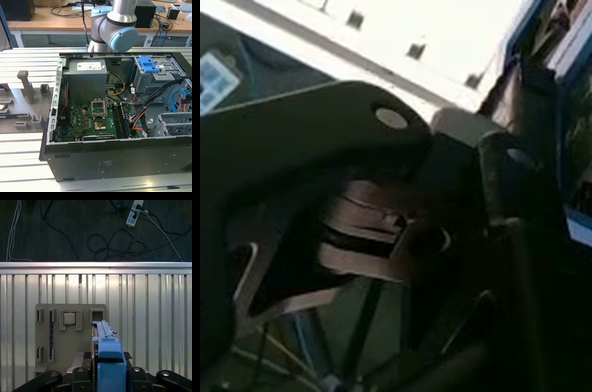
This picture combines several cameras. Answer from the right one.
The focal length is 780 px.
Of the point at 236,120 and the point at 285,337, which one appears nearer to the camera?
the point at 236,120

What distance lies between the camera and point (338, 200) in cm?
11.1

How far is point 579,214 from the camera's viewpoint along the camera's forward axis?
129mm

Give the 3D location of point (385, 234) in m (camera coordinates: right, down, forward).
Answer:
(-0.001, 0.006, 0.115)

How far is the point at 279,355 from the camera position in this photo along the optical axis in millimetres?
1770

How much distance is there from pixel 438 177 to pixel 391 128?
0.011 meters

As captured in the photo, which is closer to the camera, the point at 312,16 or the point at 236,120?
the point at 236,120

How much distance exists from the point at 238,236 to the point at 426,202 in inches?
1.19

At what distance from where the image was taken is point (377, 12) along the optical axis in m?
0.477

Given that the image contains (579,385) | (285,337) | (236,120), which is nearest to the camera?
(579,385)

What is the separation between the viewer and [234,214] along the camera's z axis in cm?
9.2

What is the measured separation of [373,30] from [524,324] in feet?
1.365

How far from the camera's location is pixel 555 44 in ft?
0.611

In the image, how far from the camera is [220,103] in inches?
58.70

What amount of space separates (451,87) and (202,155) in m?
0.405

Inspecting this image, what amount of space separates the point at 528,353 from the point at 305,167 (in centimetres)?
3.8

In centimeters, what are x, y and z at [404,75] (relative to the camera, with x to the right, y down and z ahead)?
(0.7, -7.5, 49.3)

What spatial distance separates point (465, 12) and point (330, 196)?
376 millimetres

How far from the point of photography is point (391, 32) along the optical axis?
482mm

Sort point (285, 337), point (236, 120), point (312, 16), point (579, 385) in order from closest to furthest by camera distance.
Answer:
point (579, 385) → point (236, 120) → point (312, 16) → point (285, 337)

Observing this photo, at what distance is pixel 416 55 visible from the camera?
1.605ft

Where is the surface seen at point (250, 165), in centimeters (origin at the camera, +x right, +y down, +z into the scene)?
(-1.7, -0.4, 9.7)

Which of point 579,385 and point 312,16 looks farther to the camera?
point 312,16
